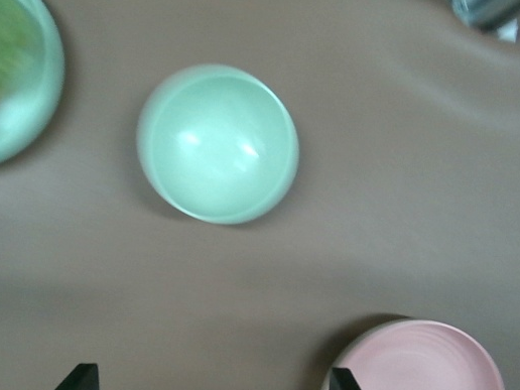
In reality, the green bowl located at x=219, y=140 is 16.4 cm wide.
Relative to the camera, the green bowl located at x=219, y=140 sits at a depth of 38.2 cm.
